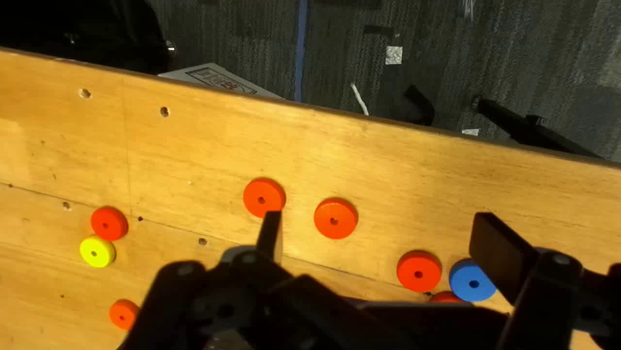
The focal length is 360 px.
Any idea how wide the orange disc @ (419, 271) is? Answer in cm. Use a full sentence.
A gripper closing on the orange disc @ (419, 271) needs an opening of about 3.7 cm.
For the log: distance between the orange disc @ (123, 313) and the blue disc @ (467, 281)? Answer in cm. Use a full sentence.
The blue disc @ (467, 281) lies at a distance from the orange disc @ (123, 313) of about 37.9 cm.
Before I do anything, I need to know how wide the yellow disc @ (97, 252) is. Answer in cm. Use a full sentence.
Edge to edge, the yellow disc @ (97, 252) spans 4.1 cm.
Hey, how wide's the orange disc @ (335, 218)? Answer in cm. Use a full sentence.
Width-wise, the orange disc @ (335, 218) comes in at 3.7 cm.
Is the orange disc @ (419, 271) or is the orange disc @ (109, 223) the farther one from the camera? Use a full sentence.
Of the two, the orange disc @ (419, 271) and the orange disc @ (109, 223), the farther is the orange disc @ (109, 223).
